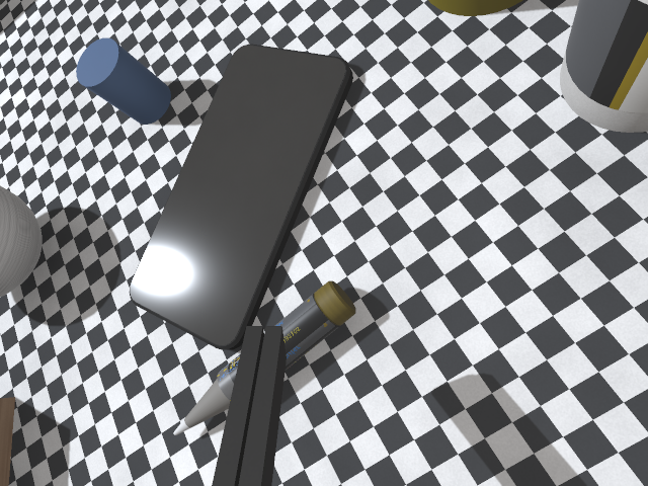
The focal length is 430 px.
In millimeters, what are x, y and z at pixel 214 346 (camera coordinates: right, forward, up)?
(-51, 199, -48)

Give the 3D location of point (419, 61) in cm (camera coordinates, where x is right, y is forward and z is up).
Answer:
(4.6, 20.5, 8.7)

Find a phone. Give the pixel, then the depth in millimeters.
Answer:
[240, 191], 212 millimeters

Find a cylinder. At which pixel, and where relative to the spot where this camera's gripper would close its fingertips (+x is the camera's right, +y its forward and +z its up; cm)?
[123,81], offset (-8.8, 8.9, 11.6)

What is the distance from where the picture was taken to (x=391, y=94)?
20.6 centimetres

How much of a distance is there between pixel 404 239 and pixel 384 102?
6.9cm

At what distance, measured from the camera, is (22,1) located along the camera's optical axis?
1.106ft

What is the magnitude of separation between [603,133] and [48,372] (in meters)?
0.297

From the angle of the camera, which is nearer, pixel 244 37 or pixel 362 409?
pixel 362 409

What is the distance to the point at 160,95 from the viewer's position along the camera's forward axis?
0.813 ft

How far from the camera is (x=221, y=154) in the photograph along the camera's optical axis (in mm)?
222

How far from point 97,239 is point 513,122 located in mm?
229

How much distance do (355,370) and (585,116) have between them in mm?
139

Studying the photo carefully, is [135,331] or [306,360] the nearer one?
[306,360]

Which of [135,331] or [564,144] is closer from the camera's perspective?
[564,144]

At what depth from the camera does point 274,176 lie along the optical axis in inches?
8.17

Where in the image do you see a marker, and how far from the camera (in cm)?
[298, 342], 17.5 cm

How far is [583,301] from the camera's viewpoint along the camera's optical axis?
158 mm

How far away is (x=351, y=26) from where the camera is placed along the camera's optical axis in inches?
8.78

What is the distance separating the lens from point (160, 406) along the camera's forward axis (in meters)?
0.209
